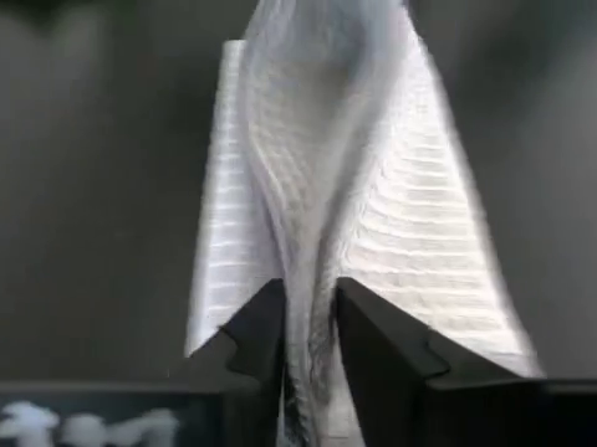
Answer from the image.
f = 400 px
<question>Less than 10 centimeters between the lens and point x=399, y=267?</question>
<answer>no</answer>
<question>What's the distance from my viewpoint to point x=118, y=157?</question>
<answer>The depth is 16.5 centimeters.</answer>
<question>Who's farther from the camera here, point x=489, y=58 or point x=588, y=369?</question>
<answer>Point x=489, y=58, I'd say.</answer>
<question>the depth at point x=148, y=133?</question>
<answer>Depth: 17.4 centimeters.</answer>
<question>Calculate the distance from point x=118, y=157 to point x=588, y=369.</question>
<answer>approx 20.8 centimeters</answer>
